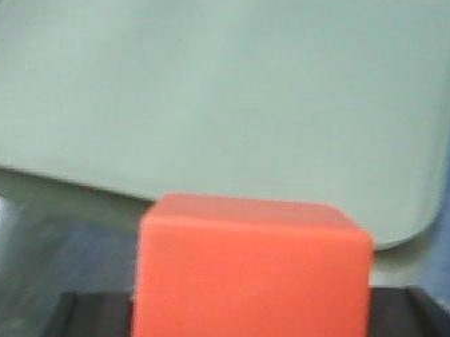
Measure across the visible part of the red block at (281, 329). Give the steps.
True size ≈ 3.2 cm
Edges: (134, 318), (365, 336)
Apparent size = √((365 − 134)² + (336 − 318)²) = 232 px
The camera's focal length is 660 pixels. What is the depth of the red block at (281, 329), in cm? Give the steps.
Distance from the camera = focal length × true size ÷ apparent size = 660 × 3.2 ÷ 232 = 9.1 cm
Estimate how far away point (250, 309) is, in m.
0.093
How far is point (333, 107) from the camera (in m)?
0.375
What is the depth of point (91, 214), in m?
0.354
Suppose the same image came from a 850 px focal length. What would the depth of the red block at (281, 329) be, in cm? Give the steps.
Distance from the camera = focal length × true size ÷ apparent size = 850 × 3.2 ÷ 232 = 11.7 cm
